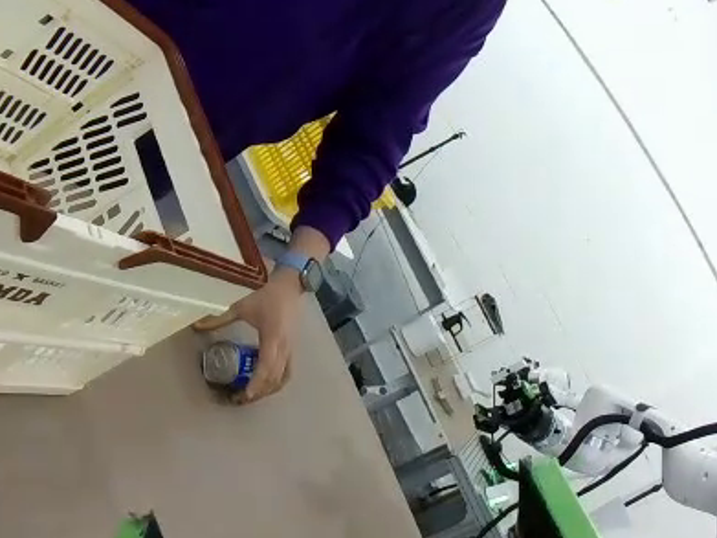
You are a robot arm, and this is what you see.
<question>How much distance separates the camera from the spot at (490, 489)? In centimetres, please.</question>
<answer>285.2</answer>
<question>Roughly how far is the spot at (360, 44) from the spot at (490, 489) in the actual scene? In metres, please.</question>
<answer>2.413</answer>
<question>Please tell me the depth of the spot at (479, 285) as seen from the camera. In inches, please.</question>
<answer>206.5</answer>
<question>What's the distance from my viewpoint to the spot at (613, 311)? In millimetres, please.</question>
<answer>4757</answer>
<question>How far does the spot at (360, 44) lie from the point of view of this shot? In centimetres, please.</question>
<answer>92.2</answer>
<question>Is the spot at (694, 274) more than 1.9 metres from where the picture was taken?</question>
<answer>yes</answer>
